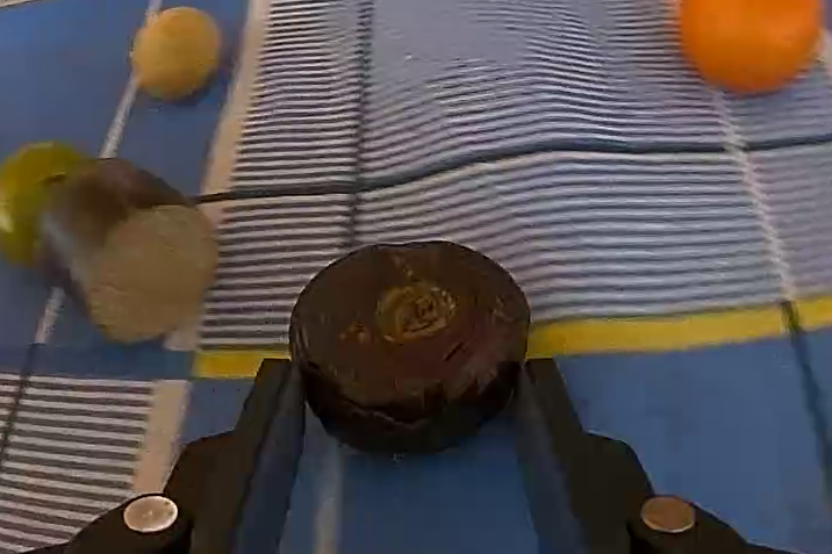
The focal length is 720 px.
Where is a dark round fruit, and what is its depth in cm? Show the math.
Location: (406, 338)
Edges: (292, 355), (525, 340)
Size in pixels = √((525 - 292)² + (355 - 340)²) = 233 px
Physical size ≈ 4.0 cm
Distance from the camera = focal length · physical size / size in pixels = 720 · 4.0 / 233 = 12.4 cm
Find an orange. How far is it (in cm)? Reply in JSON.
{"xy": [747, 2], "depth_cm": 15.2}
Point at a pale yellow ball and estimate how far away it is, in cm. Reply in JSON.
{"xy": [179, 44], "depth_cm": 20.0}
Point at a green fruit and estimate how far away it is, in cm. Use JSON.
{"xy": [30, 170], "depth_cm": 15.7}
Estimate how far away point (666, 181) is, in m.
0.157
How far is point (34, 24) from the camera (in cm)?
24.5
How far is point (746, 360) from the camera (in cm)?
12.4
